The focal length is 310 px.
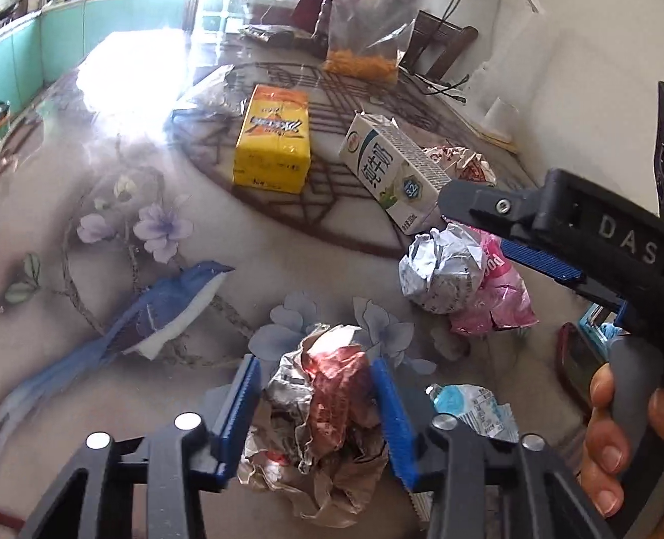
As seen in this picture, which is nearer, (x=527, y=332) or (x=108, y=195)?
(x=108, y=195)

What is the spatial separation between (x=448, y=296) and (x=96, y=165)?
30.2 centimetres

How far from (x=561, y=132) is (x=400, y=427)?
69.9 centimetres

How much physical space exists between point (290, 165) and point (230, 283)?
99 millimetres

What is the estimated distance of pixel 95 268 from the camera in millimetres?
155

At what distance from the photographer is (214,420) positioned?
0.07 meters

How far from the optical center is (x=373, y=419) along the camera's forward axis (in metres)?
0.11

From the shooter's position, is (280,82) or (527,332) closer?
(527,332)

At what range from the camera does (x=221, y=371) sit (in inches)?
5.96

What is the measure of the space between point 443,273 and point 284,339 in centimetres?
10.8

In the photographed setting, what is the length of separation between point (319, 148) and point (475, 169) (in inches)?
6.55

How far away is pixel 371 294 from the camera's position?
0.21 m

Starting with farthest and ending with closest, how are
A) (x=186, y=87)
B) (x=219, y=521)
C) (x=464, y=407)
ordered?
(x=186, y=87)
(x=464, y=407)
(x=219, y=521)

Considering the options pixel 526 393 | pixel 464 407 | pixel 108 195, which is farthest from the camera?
pixel 526 393

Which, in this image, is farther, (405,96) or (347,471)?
(405,96)

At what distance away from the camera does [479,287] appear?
0.751ft

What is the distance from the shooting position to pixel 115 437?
0.11 meters

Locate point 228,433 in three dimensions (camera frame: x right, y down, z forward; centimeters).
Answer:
(-2.7, 4.3, 7.0)

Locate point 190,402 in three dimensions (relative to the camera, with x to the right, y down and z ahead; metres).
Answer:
(-0.072, 0.067, 0.136)

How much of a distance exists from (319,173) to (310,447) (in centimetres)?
23.3

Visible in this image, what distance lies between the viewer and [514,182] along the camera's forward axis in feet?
1.52

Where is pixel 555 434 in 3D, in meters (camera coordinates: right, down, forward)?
(0.205, 0.144, 0.195)

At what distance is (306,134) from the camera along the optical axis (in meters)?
0.24
